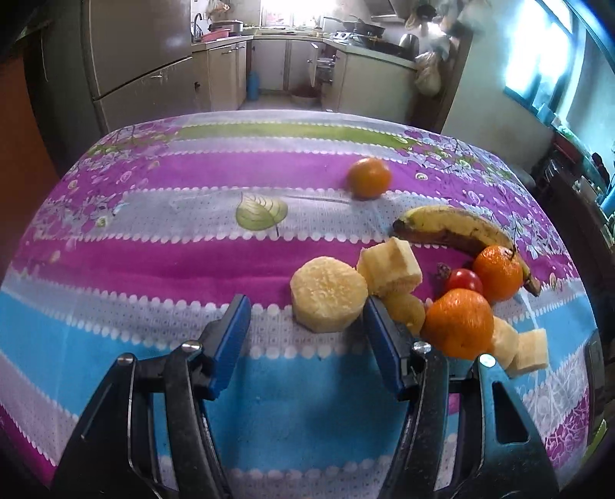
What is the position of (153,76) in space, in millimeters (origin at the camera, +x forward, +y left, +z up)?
(502, 490, 544)

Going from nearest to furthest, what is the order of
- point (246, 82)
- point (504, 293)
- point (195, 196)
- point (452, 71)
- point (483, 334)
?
point (483, 334) < point (504, 293) < point (195, 196) < point (452, 71) < point (246, 82)

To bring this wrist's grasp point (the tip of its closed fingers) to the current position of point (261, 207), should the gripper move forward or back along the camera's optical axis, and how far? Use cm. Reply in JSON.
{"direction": "forward", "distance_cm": 4.1}

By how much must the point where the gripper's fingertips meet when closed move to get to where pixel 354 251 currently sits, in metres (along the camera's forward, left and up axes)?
(0.022, -0.033, 0.030)

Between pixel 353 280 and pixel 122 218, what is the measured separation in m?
0.18

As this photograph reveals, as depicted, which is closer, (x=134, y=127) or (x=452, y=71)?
(x=134, y=127)

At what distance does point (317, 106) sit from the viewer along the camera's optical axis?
2077mm

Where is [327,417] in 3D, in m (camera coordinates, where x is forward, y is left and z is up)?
(0.089, -0.011, -0.083)

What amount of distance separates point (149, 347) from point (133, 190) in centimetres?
15.2

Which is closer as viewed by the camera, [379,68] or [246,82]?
[379,68]

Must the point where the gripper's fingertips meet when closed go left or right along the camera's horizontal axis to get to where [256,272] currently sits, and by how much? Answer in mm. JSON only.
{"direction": "left", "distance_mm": 28}

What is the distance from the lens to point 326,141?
0.25m

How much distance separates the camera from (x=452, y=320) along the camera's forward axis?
9.1cm

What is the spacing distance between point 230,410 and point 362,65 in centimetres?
149.5

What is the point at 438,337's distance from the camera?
94 millimetres

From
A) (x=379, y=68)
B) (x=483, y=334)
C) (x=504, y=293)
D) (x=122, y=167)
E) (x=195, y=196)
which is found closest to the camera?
(x=483, y=334)

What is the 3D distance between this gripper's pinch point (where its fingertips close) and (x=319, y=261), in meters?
0.03

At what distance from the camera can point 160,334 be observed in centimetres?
10.5

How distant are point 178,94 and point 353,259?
0.96 metres

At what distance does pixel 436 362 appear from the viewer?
62 mm

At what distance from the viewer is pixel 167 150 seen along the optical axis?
22.2cm

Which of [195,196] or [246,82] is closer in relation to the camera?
[195,196]

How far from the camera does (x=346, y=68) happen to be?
106.2 centimetres

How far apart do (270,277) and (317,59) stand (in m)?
1.93

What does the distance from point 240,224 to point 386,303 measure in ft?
0.35

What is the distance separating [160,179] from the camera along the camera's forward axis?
18.7cm

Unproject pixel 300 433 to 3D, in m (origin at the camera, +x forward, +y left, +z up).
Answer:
(0.083, 0.002, -0.089)
